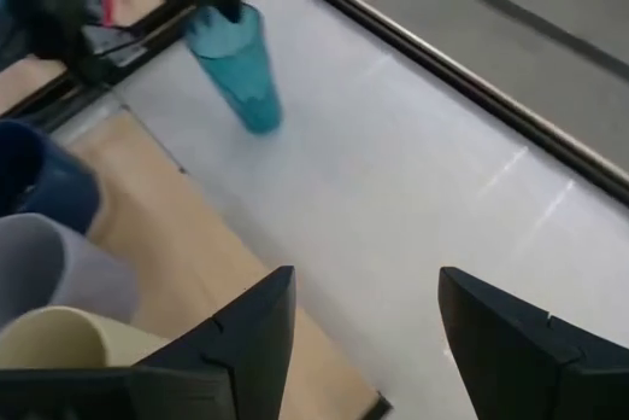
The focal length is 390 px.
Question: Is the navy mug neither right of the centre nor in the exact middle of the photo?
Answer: yes

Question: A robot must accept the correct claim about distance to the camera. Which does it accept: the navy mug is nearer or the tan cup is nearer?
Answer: the tan cup is nearer

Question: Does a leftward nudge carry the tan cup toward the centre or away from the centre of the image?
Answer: away from the centre

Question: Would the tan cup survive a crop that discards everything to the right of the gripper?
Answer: yes

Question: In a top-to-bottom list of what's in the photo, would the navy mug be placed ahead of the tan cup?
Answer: yes

